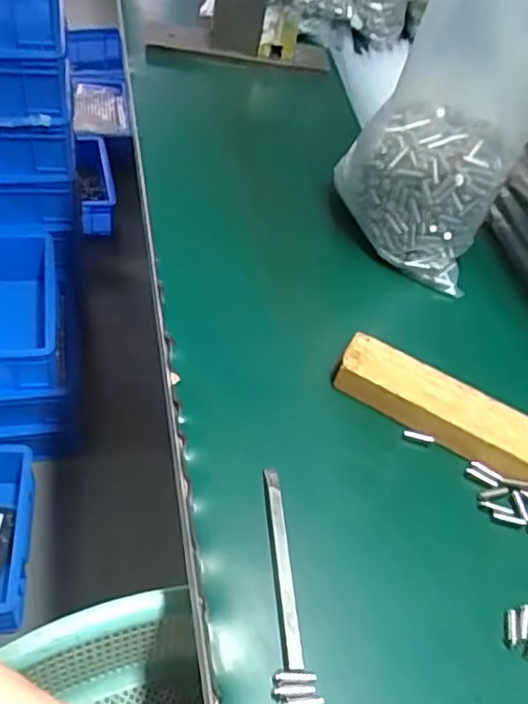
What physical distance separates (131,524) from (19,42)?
834mm

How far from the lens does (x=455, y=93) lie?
0.556 meters

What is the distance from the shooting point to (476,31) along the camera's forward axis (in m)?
0.516

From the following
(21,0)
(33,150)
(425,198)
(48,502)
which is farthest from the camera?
(48,502)

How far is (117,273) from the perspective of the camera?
1547 mm

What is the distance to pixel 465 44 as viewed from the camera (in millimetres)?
522

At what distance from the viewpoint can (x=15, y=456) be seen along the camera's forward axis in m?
1.105

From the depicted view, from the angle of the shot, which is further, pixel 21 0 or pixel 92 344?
pixel 92 344

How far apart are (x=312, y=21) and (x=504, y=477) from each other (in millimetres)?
611

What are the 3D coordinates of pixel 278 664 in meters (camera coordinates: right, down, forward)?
(0.007, 0.162, 0.317)

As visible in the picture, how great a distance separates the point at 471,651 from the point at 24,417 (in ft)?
3.048

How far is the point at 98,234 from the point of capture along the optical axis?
1.638 meters

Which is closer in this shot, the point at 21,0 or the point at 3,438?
the point at 21,0

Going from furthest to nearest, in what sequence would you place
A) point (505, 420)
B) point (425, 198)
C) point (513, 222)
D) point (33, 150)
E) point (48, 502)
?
1. point (48, 502)
2. point (33, 150)
3. point (513, 222)
4. point (425, 198)
5. point (505, 420)

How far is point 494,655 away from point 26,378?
2.868ft

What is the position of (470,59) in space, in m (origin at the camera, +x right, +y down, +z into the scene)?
(0.158, -0.223, 0.534)

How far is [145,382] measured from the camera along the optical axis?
1.439 meters

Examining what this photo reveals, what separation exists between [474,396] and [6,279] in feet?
3.313

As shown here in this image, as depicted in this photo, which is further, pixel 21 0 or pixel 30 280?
pixel 30 280

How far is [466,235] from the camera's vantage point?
21.29 inches

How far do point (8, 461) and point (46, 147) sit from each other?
542 mm

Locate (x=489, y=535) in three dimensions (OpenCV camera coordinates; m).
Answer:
(0.142, 0.117, 0.404)

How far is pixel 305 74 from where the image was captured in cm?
76.6
